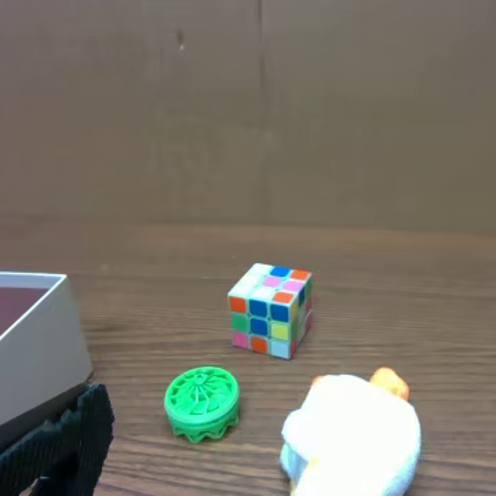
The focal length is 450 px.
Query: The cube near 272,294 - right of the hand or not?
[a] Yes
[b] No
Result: b
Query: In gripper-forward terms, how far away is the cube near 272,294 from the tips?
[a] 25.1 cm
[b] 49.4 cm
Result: a
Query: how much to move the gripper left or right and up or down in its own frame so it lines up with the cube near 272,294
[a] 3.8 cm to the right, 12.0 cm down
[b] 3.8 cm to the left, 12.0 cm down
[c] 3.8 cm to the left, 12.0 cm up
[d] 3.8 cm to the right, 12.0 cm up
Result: b
